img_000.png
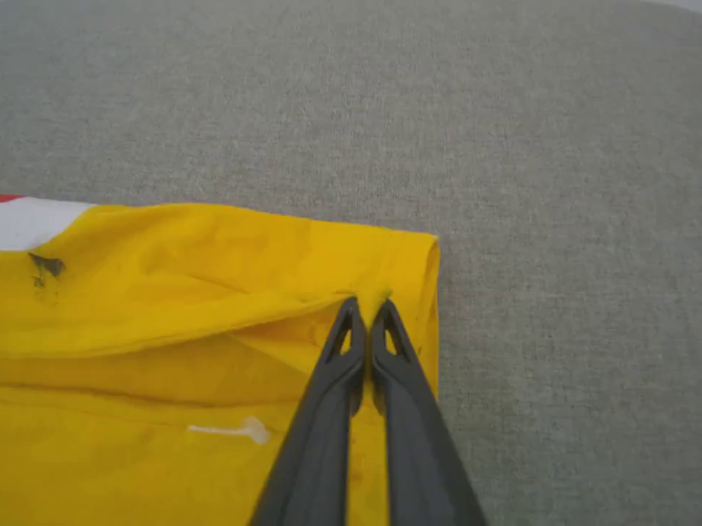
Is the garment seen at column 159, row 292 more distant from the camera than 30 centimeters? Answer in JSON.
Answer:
{"result": false}
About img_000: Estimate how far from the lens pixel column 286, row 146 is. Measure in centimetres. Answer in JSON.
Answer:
{"result_cm": 18.8}
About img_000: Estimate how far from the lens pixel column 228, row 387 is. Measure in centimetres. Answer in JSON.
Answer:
{"result_cm": 13.1}
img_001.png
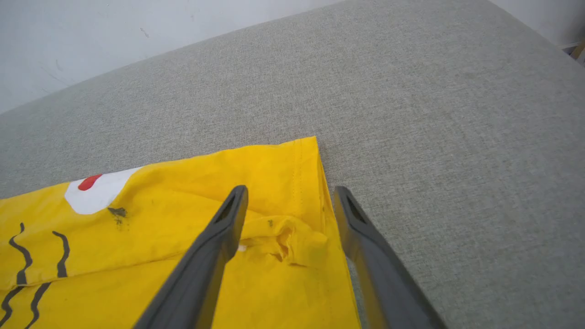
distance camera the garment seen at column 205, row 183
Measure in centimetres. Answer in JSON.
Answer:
{"result_cm": 16.2}
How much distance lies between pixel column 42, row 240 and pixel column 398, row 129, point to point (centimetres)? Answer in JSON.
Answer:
{"result_cm": 29.6}
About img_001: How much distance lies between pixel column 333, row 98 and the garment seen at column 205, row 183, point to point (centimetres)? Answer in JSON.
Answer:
{"result_cm": 12.8}
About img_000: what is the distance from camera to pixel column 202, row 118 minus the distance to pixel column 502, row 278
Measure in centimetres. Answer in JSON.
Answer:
{"result_cm": 5.1}
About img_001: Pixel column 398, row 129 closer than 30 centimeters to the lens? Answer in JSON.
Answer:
{"result": true}
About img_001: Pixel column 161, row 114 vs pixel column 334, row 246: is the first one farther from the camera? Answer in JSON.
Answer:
{"result": true}
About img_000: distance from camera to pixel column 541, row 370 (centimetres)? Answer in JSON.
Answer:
{"result_cm": 13.5}
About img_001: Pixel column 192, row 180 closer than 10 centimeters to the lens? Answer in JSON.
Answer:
{"result": false}
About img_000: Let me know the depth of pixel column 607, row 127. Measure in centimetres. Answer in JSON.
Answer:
{"result_cm": 18.9}
